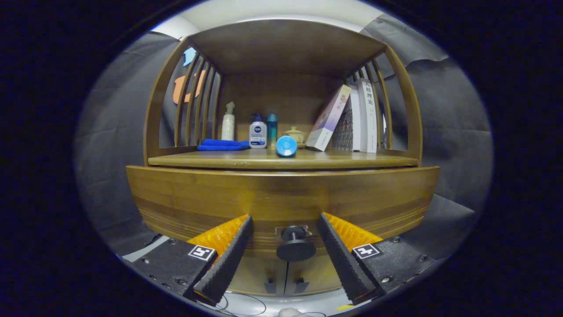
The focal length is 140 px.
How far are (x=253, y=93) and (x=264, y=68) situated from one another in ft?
0.451

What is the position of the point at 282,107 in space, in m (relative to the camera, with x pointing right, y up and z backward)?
(-0.012, 0.249, -0.545)

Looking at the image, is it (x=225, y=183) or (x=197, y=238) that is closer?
(x=197, y=238)

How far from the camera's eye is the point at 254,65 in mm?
425

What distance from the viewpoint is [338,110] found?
36.9cm

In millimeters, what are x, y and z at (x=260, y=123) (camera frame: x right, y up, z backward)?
(-91, 155, -495)

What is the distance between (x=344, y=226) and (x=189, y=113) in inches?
19.13

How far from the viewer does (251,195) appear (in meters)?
0.142

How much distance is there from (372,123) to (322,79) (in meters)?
0.354

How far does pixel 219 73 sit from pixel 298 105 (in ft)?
1.264

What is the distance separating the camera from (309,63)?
0.411 metres

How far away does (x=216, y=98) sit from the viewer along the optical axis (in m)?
0.487

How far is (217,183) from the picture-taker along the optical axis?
139 mm

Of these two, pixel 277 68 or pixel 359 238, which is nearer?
pixel 359 238

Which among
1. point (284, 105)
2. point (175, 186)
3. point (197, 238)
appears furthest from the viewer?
point (284, 105)

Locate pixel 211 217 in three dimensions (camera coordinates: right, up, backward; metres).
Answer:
(-0.092, -0.083, -0.146)

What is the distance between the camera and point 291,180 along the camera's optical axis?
0.141m

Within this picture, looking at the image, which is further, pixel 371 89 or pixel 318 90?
pixel 318 90

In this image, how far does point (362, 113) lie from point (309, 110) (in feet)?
0.788

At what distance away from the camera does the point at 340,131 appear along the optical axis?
47.4 cm

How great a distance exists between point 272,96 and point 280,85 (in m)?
0.070

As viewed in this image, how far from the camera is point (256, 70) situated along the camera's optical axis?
0.467m

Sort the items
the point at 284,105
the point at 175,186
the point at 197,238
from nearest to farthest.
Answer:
the point at 197,238 < the point at 175,186 < the point at 284,105
